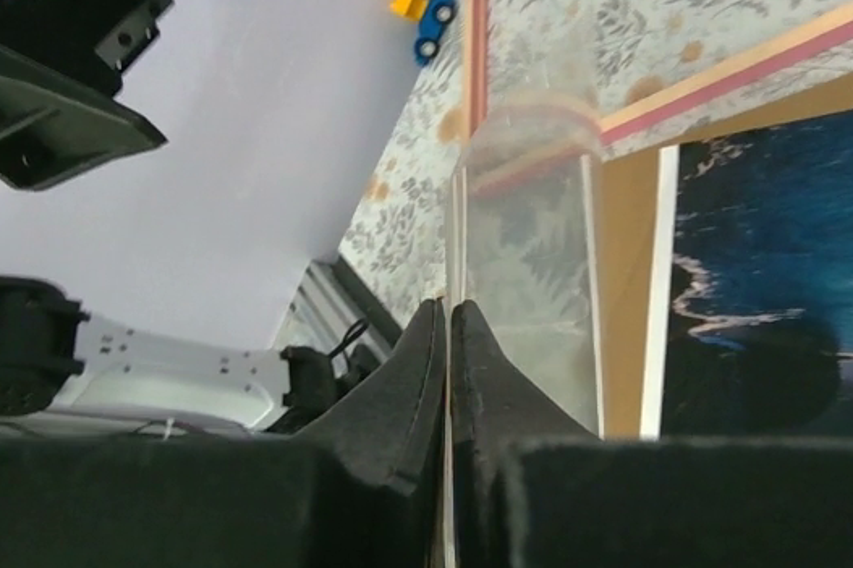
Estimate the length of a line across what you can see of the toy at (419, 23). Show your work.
Actual size ≈ 7.0 cm
Edges: (392, 10), (442, 34)
Apparent size = √((442 - 392)² + (34 - 10)²) = 55 px
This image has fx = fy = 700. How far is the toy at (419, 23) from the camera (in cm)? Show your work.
Distance = focal length × actual size / apparent size = 700 × 7.0 / 55 = 89.1 cm
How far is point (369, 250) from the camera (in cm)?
90.7
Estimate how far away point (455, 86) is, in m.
0.851
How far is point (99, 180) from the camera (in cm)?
83.4
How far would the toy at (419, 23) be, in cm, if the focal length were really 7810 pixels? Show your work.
Distance = focal length × actual size / apparent size = 7810 × 7.0 / 55 = 994.0 cm
